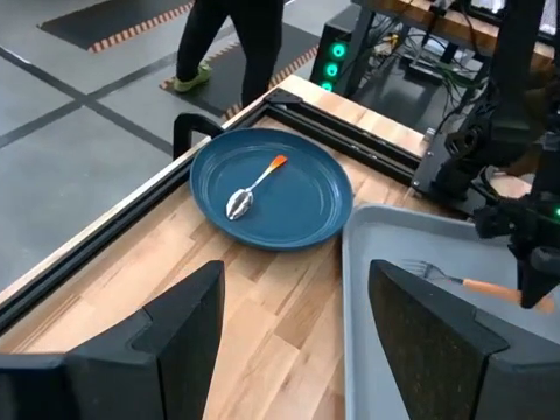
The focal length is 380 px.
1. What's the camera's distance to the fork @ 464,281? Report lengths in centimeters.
53.6
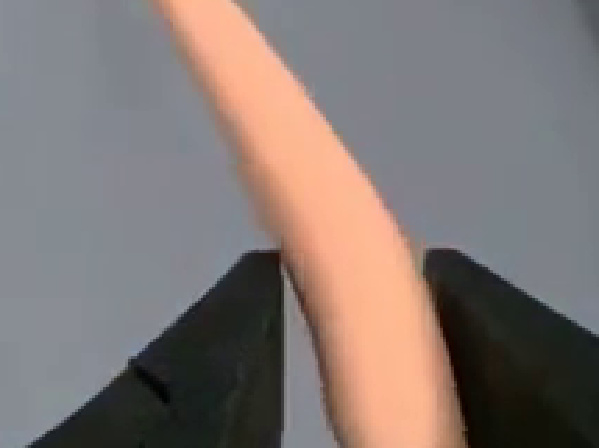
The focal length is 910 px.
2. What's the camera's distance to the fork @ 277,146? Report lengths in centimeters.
10.9
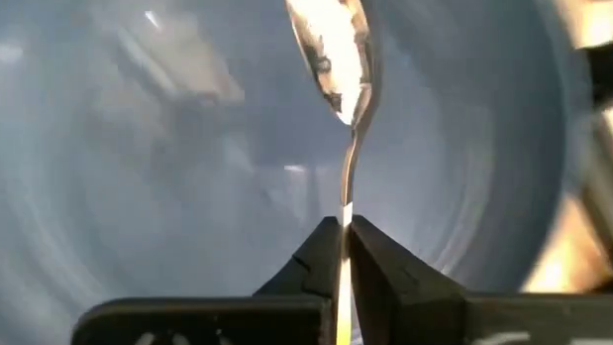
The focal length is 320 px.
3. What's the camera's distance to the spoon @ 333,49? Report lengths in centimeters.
11.8
